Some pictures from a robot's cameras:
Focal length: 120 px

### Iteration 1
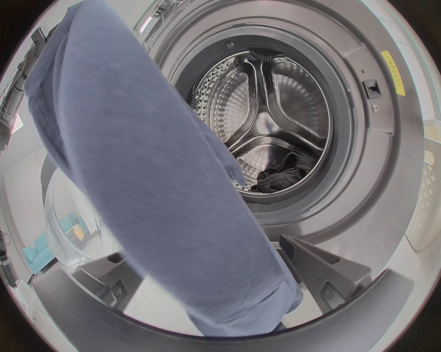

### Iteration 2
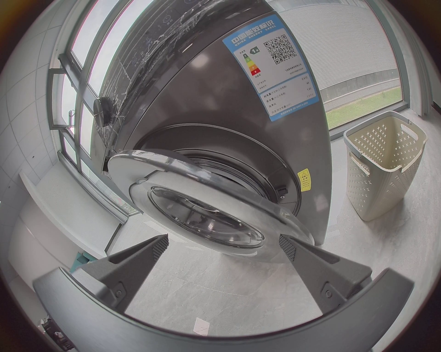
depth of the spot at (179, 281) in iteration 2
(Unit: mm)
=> 655 millimeters.
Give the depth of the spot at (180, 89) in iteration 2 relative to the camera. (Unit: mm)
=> Looks like 128 millimeters.
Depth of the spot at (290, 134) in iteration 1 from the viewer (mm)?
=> About 355 millimeters.
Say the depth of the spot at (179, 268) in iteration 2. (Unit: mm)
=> Estimated at 757 millimeters.
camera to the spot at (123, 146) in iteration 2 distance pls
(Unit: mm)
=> The spot at (123, 146) in iteration 2 sits about 215 millimeters away.
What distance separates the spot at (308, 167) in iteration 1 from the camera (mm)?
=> Roughly 198 millimeters from the viewpoint.
